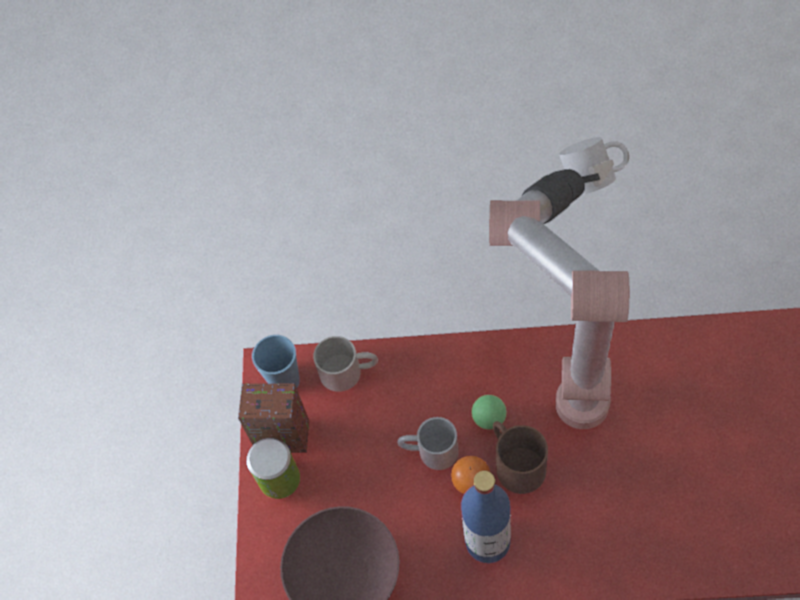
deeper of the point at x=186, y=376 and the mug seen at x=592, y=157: point at x=186, y=376
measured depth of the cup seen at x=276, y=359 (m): 2.07
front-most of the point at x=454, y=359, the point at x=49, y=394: point at x=454, y=359
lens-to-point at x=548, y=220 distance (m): 1.82
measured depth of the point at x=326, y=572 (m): 1.90
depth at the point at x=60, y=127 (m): 3.48
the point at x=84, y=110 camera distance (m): 3.51
